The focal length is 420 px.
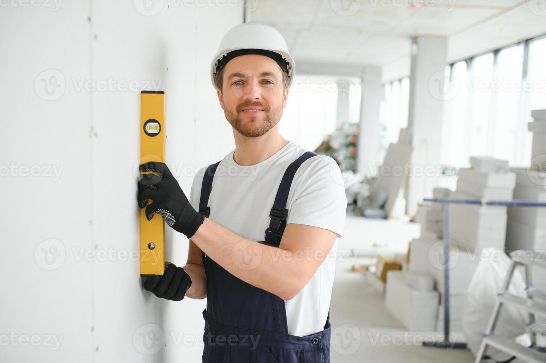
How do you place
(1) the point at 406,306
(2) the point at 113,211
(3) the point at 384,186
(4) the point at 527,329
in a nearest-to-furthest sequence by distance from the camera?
(2) the point at 113,211, (4) the point at 527,329, (1) the point at 406,306, (3) the point at 384,186

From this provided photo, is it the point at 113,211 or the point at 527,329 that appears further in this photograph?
the point at 527,329

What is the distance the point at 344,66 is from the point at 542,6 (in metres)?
6.65

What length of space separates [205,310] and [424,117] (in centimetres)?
760

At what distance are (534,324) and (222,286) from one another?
280cm

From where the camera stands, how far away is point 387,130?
15.0 meters

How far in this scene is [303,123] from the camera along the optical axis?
17.2 m

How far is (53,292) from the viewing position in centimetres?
85

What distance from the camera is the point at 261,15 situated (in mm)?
6816

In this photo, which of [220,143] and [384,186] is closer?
[220,143]

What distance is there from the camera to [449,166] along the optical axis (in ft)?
35.0

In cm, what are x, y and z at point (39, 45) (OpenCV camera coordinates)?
(-44, -26, 79)

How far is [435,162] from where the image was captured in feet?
26.6

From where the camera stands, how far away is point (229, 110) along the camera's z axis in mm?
1344

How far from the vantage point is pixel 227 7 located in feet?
8.24

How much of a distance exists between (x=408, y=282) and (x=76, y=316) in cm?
359

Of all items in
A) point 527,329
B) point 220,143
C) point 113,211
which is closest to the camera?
point 113,211

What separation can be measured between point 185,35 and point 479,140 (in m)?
9.14

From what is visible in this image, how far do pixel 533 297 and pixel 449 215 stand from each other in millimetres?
1447

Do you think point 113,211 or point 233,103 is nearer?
point 113,211

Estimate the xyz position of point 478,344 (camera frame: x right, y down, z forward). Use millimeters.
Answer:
(1568, 1244, 3201)

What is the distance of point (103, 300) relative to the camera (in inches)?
37.5

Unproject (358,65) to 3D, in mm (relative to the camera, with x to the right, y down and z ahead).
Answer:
(2401, -3272, 11828)
